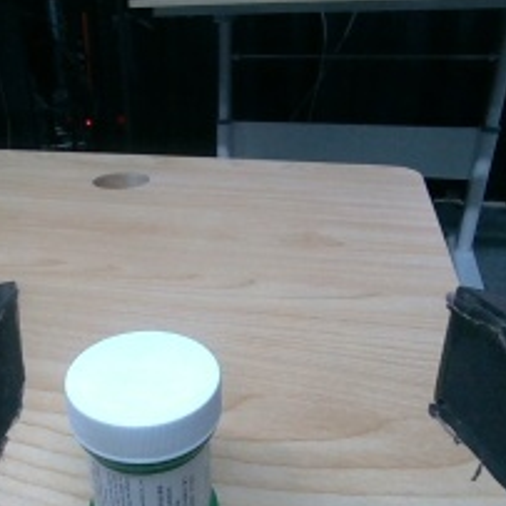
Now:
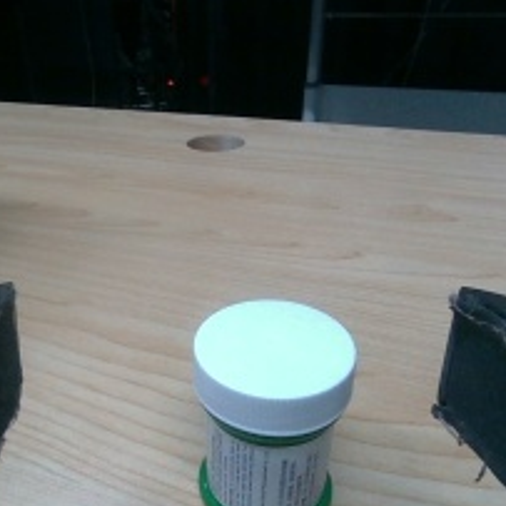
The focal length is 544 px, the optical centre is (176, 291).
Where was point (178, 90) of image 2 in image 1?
[95, 130]
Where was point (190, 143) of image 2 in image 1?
[96, 181]
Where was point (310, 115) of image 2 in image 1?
[224, 151]
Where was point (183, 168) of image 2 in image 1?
[88, 206]
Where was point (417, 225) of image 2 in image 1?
[307, 251]
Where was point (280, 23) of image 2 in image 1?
[190, 65]
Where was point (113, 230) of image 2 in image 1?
[14, 271]
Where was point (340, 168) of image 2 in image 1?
[238, 200]
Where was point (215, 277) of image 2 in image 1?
[114, 312]
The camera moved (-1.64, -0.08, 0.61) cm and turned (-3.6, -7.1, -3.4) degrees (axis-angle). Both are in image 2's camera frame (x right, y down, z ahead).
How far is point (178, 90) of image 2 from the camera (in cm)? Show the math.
Match in image 1: (95, 130)
Lens distortion: small
With the camera's turn undone = (95, 130) rotated by (3.6, 7.1, 3.4) degrees = (173, 91)
Shift in x = 173 - 178 = -5 px, too small to triangulate
Depth ~ 191.3 cm
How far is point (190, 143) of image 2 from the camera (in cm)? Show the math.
Match in image 1: (96, 181)
Lens distortion: small
With the camera's turn undone = (96, 181) rotated by (3.6, 7.1, 3.4) degrees = (171, 144)
Shift in x = 171 - 190 = -19 px
Pixels from centre = 171 - 176 = -5 px
Depth = (focal length * move right - pixels from centre * move ahead) / shift = (544 * (-1.64) - (-5) * 0.61) / (-19) = (-892.16 - (-3.05)) / (-19) = -889.11 / (-19) = 46.8 cm
